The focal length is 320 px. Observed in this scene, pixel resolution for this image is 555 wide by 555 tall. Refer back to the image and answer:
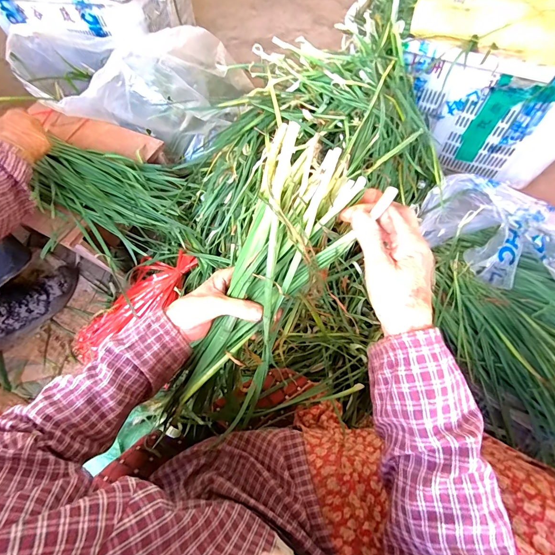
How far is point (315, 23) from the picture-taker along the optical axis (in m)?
1.58

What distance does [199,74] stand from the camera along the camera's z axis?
851mm

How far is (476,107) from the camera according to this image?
2.824ft

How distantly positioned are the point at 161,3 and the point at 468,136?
3.726 ft

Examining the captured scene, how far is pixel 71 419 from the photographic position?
0.34 meters

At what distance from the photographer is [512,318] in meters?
0.68

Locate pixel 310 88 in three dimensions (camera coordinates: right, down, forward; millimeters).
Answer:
(69, -394, 671)

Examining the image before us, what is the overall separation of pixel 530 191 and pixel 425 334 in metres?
1.14

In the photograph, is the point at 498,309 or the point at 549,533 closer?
the point at 549,533

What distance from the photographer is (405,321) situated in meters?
0.26

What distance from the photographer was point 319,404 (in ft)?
1.75

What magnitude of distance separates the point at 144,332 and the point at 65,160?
23.39 inches

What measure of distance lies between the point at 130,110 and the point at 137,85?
0.07 meters

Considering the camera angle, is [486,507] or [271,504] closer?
[486,507]

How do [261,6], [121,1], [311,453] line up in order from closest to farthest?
[311,453], [121,1], [261,6]

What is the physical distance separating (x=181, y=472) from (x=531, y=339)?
2.291 ft

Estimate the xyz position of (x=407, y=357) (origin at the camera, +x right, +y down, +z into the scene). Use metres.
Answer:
(0.102, 0.063, 0.254)

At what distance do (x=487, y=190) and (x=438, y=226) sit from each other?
14.4 cm

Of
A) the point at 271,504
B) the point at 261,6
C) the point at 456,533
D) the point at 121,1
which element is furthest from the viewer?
the point at 261,6

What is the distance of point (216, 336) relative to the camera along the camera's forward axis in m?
0.40

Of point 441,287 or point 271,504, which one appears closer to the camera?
point 271,504

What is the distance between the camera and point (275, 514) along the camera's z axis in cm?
35.6

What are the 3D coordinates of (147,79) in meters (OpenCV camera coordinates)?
(-0.302, -0.461, 0.751)
